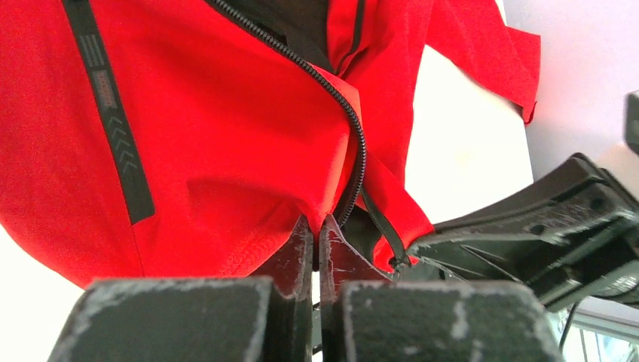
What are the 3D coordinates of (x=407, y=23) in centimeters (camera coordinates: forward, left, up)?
(36.9, -9.9, 18.3)

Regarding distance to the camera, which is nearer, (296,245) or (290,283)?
(290,283)

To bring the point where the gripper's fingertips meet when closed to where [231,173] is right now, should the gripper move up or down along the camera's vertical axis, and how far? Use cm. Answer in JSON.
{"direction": "up", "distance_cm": 2.3}

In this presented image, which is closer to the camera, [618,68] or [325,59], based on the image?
[325,59]

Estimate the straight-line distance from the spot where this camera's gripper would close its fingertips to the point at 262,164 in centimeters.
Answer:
4.7

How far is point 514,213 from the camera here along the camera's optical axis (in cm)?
21.3

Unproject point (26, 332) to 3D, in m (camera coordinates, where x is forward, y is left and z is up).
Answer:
(0.234, 0.214, -0.109)

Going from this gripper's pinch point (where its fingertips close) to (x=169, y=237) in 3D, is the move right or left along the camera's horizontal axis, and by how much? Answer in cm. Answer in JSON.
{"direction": "left", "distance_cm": 9.3}

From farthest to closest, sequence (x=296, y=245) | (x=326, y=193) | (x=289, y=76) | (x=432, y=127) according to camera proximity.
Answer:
(x=432, y=127) > (x=289, y=76) > (x=326, y=193) > (x=296, y=245)

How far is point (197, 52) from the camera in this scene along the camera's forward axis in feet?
0.627

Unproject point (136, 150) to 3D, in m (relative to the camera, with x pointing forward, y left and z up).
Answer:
(0.214, 0.122, 0.021)

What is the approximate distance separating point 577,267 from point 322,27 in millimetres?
334

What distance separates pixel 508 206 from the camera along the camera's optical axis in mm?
219

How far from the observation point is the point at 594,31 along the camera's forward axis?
589 mm

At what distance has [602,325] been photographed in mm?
687

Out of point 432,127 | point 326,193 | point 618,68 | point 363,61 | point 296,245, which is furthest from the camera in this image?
point 618,68

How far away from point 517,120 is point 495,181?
0.157 meters

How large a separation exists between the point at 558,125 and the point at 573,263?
1.959 feet

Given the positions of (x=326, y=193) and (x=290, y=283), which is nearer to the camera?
(x=290, y=283)

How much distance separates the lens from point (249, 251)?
0.166m

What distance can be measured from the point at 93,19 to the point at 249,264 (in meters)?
0.208

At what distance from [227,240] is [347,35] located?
294 mm

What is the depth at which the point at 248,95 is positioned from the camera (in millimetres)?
181

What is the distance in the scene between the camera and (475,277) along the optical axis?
236 mm

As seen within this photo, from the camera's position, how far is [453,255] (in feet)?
0.747

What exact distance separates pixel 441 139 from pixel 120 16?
44.0 cm

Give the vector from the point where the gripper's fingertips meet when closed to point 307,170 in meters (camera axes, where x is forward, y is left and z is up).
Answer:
(0.005, 0.005, 0.023)
